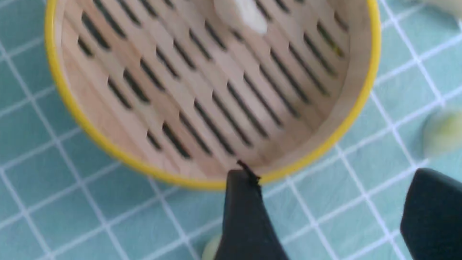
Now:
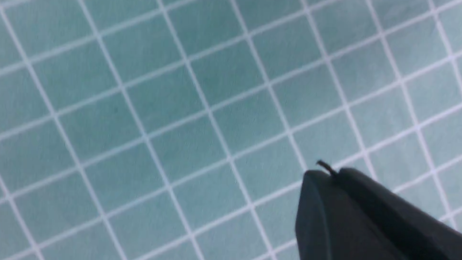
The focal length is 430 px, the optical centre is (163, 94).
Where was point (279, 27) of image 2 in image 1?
out of view
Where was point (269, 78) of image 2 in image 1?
out of view
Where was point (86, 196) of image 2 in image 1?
out of view
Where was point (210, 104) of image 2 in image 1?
out of view
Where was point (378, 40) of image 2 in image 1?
out of view
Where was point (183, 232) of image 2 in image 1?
out of view
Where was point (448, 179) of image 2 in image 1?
out of view
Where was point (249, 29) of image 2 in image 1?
out of view
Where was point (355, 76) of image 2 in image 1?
out of view
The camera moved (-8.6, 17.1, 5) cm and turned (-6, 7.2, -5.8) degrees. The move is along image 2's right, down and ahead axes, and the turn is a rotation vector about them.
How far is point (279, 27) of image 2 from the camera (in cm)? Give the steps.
Match in image 1: out of view, so can't triangulate
Estimated depth ≈ 29.7 cm
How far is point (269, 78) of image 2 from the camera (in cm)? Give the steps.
Match in image 1: out of view, so can't triangulate
Estimated depth ≈ 29.7 cm
